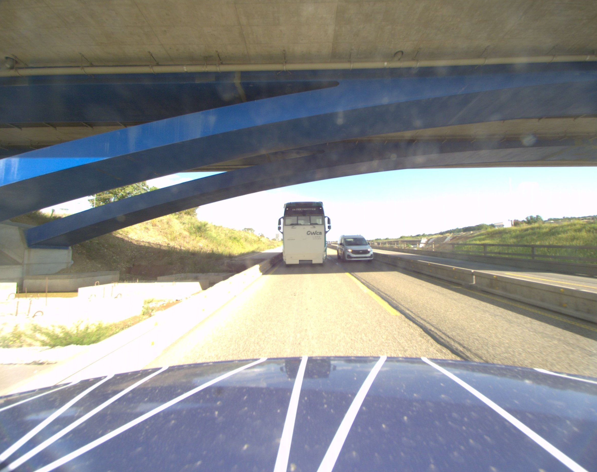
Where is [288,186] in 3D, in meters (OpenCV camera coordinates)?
(-0.62, -2.96, 14.17)

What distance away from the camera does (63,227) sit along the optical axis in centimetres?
1252

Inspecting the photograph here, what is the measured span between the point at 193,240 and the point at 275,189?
51.7 ft

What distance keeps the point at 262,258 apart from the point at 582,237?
171ft

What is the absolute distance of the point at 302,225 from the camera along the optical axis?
14.5 meters

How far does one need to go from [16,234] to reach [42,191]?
24.6 ft

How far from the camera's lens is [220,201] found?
14077mm

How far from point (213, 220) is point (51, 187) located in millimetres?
29220

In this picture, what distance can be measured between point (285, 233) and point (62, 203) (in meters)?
9.04

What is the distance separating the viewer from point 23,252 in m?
12.3

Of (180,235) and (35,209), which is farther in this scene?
(180,235)

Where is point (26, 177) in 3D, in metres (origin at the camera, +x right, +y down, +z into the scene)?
(-8.28, -1.78, 7.38)

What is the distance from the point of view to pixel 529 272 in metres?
11.1

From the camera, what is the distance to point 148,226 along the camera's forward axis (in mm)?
24941

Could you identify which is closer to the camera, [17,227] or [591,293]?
[591,293]

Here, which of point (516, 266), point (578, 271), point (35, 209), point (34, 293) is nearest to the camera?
point (35, 209)

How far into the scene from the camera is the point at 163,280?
13.9 meters

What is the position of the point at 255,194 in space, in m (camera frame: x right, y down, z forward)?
(-2.59, -2.54, 14.32)

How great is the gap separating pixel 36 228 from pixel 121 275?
519 cm

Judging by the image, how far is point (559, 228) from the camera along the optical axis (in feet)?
140

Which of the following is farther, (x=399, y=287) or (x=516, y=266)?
(x=516, y=266)

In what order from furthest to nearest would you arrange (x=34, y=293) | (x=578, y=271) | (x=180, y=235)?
(x=180, y=235) → (x=34, y=293) → (x=578, y=271)

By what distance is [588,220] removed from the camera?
41340mm
